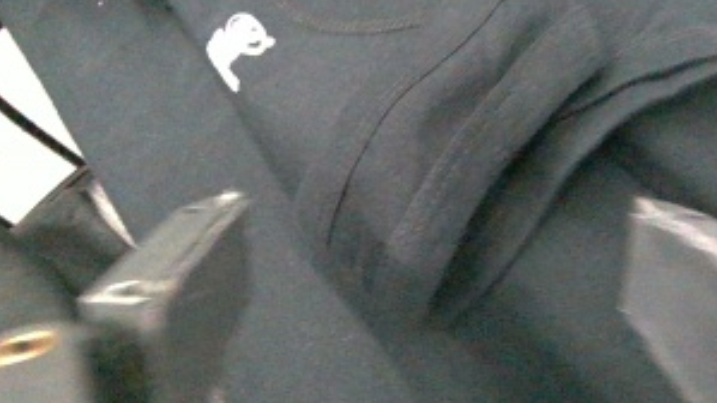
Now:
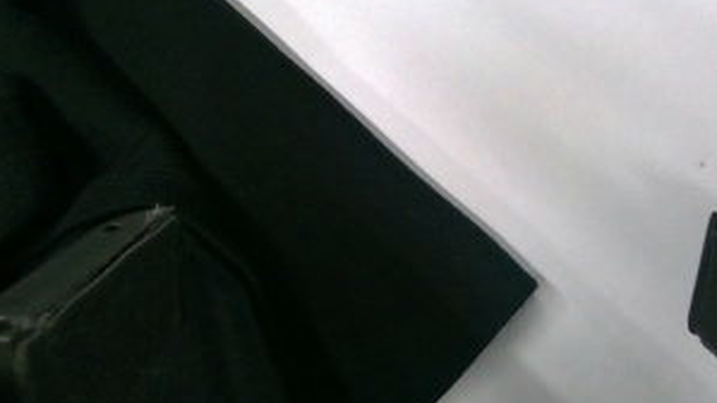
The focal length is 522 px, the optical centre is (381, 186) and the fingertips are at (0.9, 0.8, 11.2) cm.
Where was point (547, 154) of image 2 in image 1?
out of view
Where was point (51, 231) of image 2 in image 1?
[599, 91]
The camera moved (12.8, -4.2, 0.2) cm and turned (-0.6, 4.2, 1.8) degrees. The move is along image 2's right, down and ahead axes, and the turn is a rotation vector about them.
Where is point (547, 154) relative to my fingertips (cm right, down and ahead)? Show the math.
Same point in image 1: out of view, so can't triangulate
Estimated depth ≈ 13.8 cm
Right of the camera = (x - centre x) * depth / focal length = (547 - 381) * 13.8 / 522 = 4.4 cm
Down from the camera = (y - centre y) * depth / focal length = (154 - 186) * 13.8 / 522 = -0.8 cm
Offset = (right, down, depth) - fingertips = (4.4, -0.8, 13.8) - (0.9, 0.8, 11.2) = (3.5, -1.6, 2.6) cm
Between the fingers? no
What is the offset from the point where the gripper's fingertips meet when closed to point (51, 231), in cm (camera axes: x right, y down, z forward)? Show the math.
Same point in image 1: (599, 91)
Lens distortion: small
With the camera's turn undone = (599, 91) rotated by (0.6, -4.2, -1.8) degrees = (553, 82)
Shift in x = 553 - 51 = 502 px
Pixels from centre = 553 - 381 = 172 px
Depth = (focal length * move right - pixels from centre * move ahead) / shift = (522 * 12.8 - 172 * 0.2) / 502 = (6681.6 - 34.4) / 502 = 6647.2 / 502 = 13.2 cm
Right of the camera = (x - centre x) * depth / focal length = (51 - 381) * 13.2 / 522 = -8.3 cm
Down from the camera = (y - centre y) * depth / focal length = (231 - 186) * 13.2 / 522 = 1.1 cm
Offset = (right, down, depth) - fingertips = (-8.3, 1.1, 13.2) - (0.9, 0.8, 11.2) = (-9.2, 0.3, 2.0) cm
Between the fingers? no
